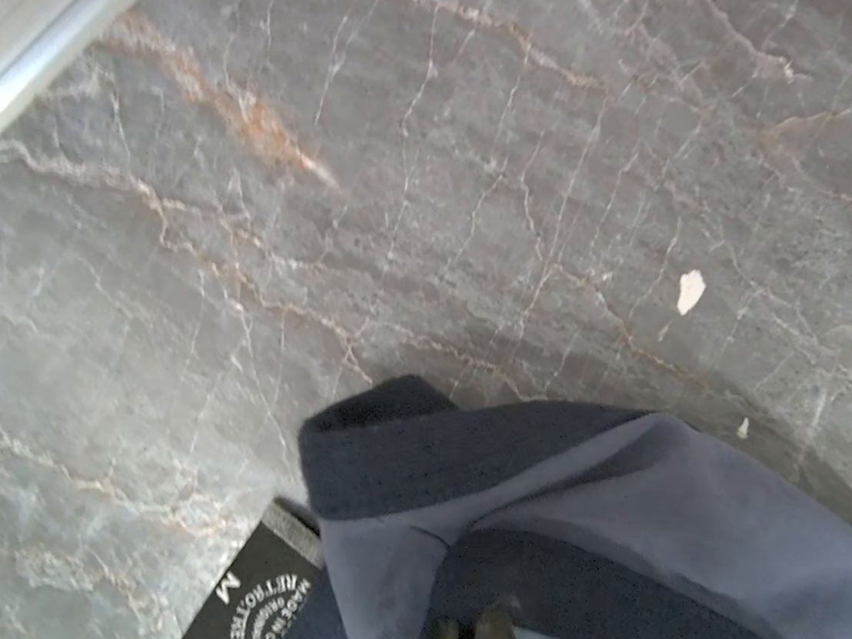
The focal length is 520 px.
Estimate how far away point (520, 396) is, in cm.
12.9
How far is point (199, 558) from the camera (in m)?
0.130
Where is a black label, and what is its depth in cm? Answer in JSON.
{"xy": [261, 612], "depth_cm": 12.9}
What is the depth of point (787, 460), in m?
0.127
